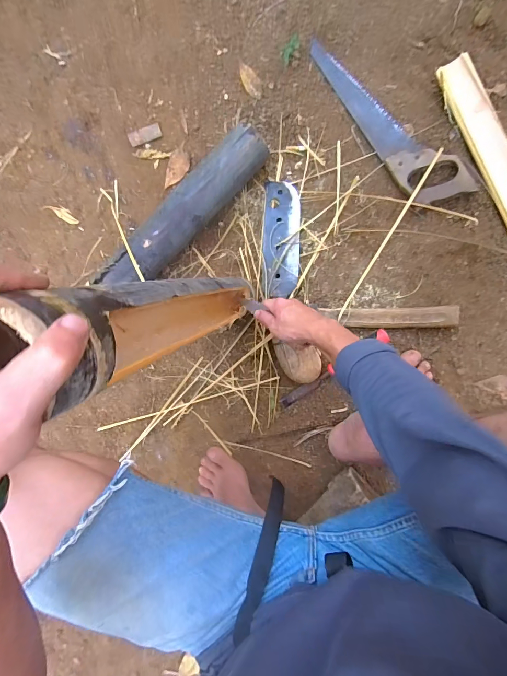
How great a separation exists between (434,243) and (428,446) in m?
0.434

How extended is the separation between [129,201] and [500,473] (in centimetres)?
72.7

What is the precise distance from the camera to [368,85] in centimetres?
62.9

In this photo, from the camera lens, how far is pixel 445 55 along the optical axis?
594 mm

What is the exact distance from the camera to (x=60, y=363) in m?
0.167

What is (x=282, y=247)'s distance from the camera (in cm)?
64.3

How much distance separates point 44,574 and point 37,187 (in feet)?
2.255

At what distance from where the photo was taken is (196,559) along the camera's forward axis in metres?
0.401

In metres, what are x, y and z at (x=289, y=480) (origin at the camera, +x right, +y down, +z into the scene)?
(0.073, 0.289, 0.684)

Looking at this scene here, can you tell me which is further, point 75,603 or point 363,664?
point 75,603

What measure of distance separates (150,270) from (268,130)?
1.149 ft

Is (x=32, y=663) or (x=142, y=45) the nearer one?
(x=32, y=663)

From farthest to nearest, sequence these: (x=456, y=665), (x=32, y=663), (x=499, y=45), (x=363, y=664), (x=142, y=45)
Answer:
(x=142, y=45) → (x=499, y=45) → (x=32, y=663) → (x=363, y=664) → (x=456, y=665)

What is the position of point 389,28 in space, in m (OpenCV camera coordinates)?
(0.249, -0.566, 0.616)

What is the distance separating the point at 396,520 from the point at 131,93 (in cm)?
87.1

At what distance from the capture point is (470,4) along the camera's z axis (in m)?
0.586

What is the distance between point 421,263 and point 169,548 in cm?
59.6

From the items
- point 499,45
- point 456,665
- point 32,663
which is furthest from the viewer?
point 499,45

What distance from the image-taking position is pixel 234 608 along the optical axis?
0.398 m

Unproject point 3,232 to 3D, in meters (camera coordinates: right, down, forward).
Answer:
(-0.522, -0.221, 0.705)

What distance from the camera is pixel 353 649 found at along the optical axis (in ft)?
0.758

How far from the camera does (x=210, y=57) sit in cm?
66.1

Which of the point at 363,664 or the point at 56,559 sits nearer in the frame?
the point at 363,664
